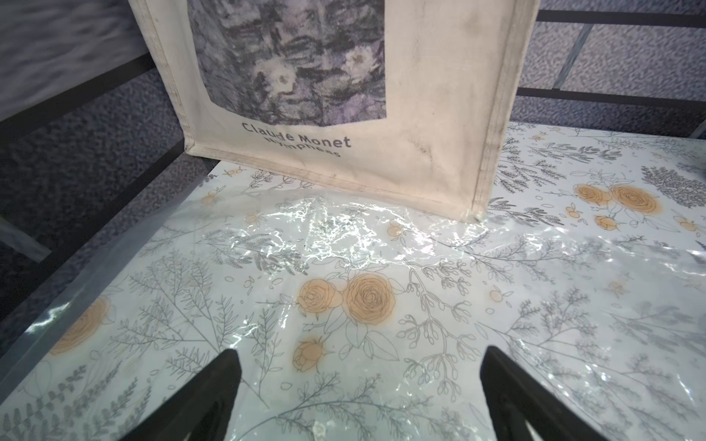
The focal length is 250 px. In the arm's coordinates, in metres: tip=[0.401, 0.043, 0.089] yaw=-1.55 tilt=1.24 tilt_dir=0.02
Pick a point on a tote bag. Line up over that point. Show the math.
Tote bag: at (420, 115)
Where the gripper would land: (358, 400)
Offset right in the picture ≈ 0.050 m
Offset up in the picture ≈ 0.158 m
Picture right, in the arm's axes = (cos(yaw), sin(yaw)) = (cos(-1.55), sin(-1.55)) = (0.021, -1.000)
Picture up, in the arm's axes = (-sin(yaw), cos(yaw)) = (1.000, 0.021)
Move = offset right × picture right + offset up × picture up = 0.050 × (0.021, -1.000) + 0.158 × (1.000, 0.021) = (0.159, -0.047) m
Goal = tip + move = (0.401, 0.043) + (0.159, -0.047) = (0.560, -0.004) m
Length of the move = √(0.159² + (-0.047)²) = 0.166 m
Lined up to begin with (within 0.02 m)? 0.166 ≥ 0.02, so no
